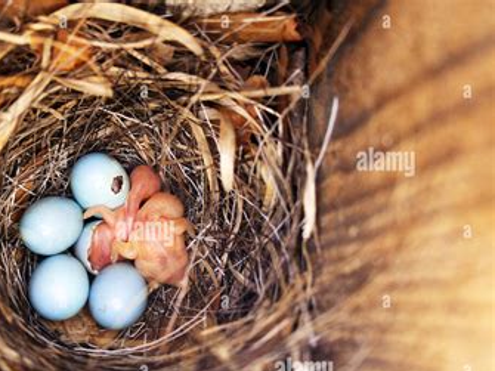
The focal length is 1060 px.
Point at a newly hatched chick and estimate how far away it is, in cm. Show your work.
Position in the image: (144, 232)
Endpoints: (130, 175), (164, 283)
Size in the image = √((164 - 130)² + (283 - 175)²) = 113 px
Physical size ≈ 3.4 cm
Distance = focal length × physical size / size in the image = 1060 × 3.4 / 113 = 31.9 cm
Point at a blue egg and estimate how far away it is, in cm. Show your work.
Position in the image: (58, 287)
Endpoints: (48, 318), (70, 256)
Size in the image = √((70 - 48)² + (318 - 256)²) = 66 px
Physical size ≈ 1.9 cm
Distance = focal length × physical size / size in the image = 1060 × 1.9 / 66 = 30.5 cm
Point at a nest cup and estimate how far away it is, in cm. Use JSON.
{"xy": [182, 178], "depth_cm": 32.6}
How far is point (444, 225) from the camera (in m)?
0.256
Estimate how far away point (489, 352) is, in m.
0.252
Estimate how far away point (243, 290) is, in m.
0.309
